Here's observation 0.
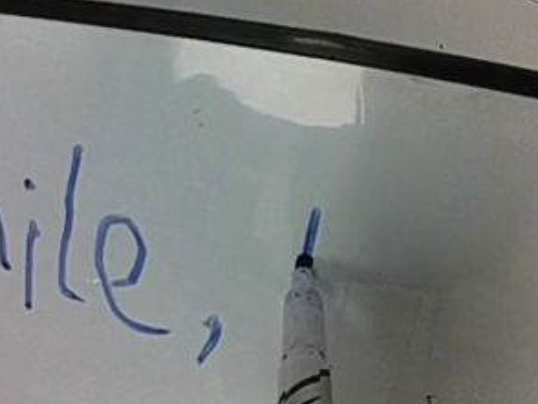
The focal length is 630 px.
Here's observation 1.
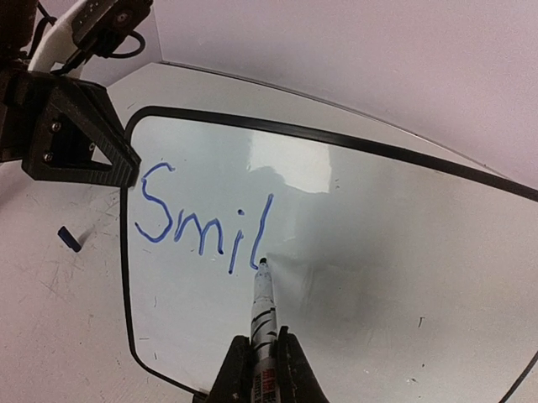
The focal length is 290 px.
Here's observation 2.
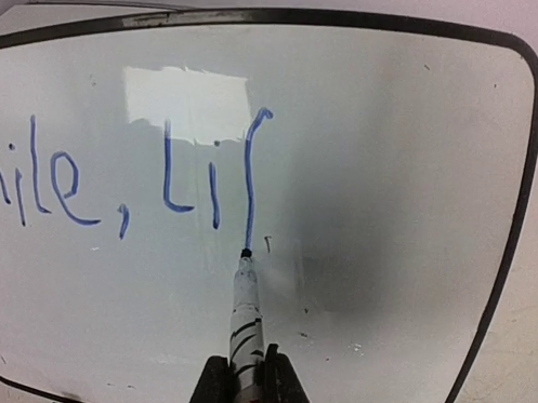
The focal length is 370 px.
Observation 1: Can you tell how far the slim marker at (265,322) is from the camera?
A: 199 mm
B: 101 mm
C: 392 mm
B
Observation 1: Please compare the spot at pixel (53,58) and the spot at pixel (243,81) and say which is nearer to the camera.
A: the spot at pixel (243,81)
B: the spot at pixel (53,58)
B
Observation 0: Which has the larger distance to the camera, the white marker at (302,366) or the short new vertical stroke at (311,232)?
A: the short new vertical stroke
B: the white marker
A
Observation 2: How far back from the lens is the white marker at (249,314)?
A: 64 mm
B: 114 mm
B
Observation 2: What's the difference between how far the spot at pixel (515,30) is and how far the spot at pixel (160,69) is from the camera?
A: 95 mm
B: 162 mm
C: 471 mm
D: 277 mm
D
